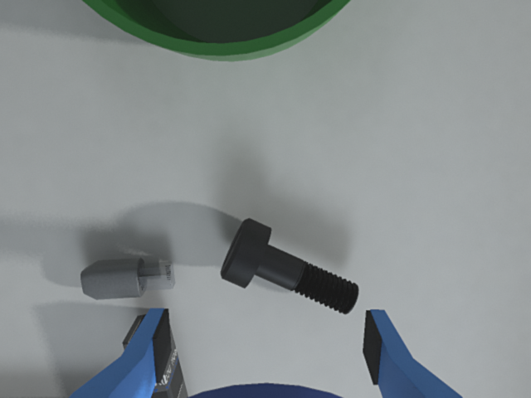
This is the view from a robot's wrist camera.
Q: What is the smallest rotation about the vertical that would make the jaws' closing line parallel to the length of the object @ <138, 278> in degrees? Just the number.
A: 4
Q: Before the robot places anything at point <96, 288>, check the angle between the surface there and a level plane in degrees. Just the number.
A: 1
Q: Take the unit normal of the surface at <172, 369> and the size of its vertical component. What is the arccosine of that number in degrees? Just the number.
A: 90
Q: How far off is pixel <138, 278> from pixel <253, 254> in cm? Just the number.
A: 6
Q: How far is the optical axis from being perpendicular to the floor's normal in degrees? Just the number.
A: 76
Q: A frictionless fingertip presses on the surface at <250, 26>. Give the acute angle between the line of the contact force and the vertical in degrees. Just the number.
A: 0
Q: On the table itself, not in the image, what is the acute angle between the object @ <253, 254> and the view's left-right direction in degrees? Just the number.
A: 25
